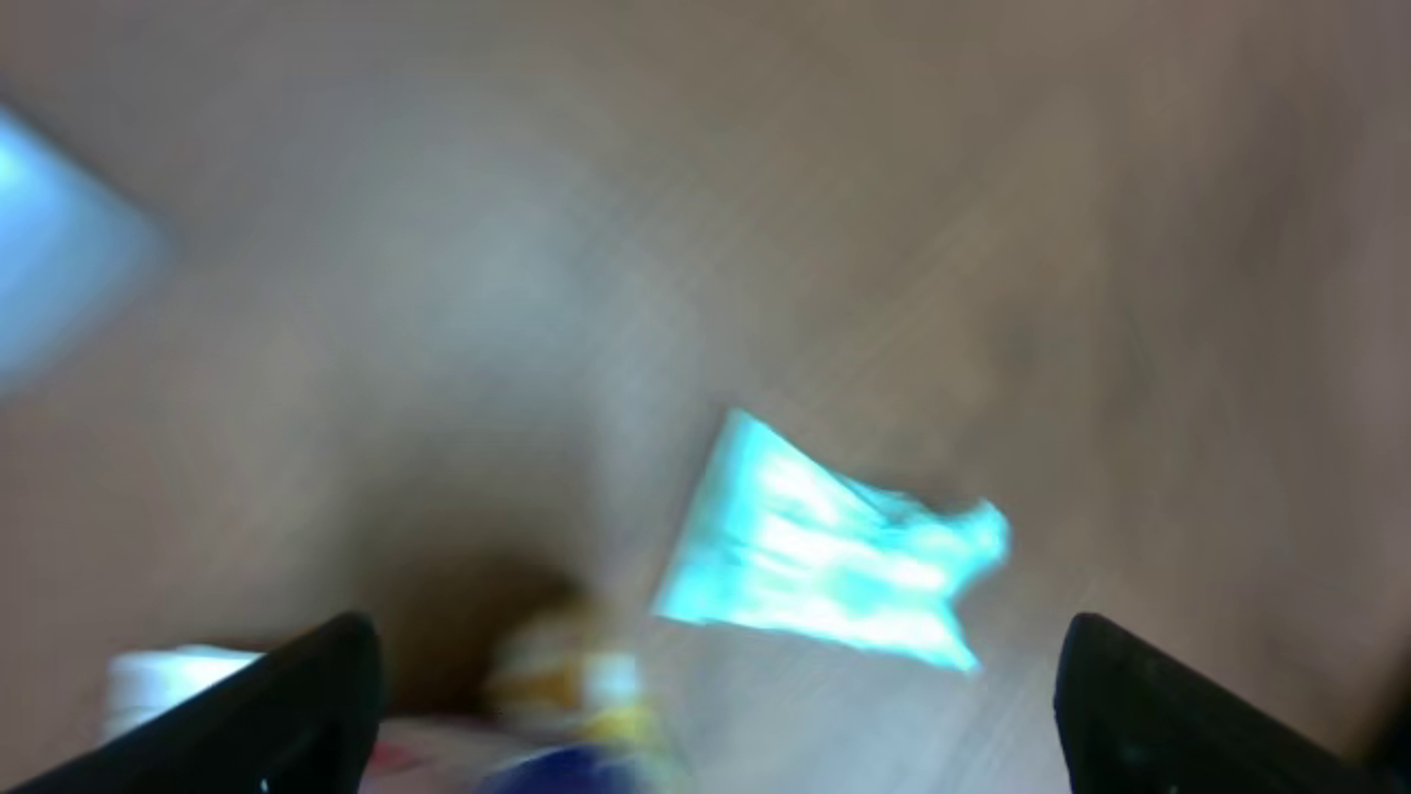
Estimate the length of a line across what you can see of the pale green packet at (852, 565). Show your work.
True size ≈ 12.1 cm
Edge pixels: (691, 510), (952, 599)
Size in the image = √((952 - 691)² + (599 - 510)²) = 276 px
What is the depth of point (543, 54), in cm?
27.7
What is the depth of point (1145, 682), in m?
0.074
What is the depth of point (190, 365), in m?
0.246
